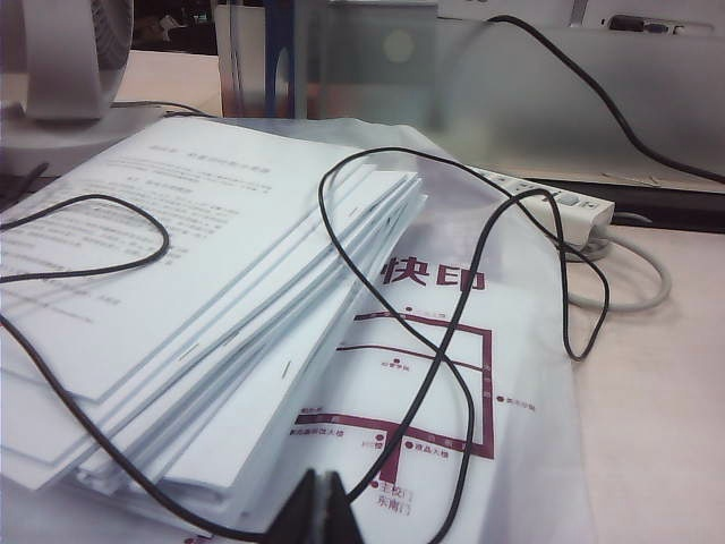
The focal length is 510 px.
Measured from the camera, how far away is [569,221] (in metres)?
0.443

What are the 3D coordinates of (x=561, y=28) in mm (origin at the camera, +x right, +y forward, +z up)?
(208, 570, 269)

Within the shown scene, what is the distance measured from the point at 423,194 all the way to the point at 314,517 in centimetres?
35.0

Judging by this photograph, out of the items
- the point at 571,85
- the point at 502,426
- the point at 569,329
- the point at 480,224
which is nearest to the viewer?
the point at 502,426

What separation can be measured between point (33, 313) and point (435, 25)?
507mm

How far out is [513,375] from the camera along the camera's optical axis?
0.957ft

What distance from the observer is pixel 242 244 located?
0.293m

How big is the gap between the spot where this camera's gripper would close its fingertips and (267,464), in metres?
0.127

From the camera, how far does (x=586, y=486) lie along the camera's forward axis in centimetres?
25.9

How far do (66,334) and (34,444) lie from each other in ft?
0.191

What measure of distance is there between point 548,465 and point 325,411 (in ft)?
0.374

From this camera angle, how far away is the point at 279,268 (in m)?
0.276

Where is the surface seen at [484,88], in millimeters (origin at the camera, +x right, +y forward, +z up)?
(133, 614, 219)

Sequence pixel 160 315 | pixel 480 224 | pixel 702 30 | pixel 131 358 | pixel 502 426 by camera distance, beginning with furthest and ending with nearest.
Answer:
pixel 702 30, pixel 480 224, pixel 502 426, pixel 160 315, pixel 131 358

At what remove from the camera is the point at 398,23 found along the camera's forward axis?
1.902 ft

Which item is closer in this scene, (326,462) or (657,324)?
(326,462)

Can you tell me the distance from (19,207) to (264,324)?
0.206m

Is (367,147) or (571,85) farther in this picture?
(571,85)

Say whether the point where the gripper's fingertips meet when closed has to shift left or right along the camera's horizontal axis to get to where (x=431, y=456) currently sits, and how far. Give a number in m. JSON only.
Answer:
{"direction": "right", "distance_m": 0.037}

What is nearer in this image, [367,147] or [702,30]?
[367,147]

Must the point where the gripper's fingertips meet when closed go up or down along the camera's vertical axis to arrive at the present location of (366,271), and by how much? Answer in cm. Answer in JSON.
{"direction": "up", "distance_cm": 3.9}

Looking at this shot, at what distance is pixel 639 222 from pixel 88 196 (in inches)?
19.64

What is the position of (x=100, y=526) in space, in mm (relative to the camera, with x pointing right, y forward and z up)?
(-109, 207, -102)

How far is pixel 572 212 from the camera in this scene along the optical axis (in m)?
0.444

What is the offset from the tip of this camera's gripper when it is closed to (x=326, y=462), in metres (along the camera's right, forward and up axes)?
(-0.011, 0.137, -0.047)

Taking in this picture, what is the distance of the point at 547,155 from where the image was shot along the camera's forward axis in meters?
0.653

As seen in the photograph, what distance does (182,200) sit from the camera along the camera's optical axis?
337mm
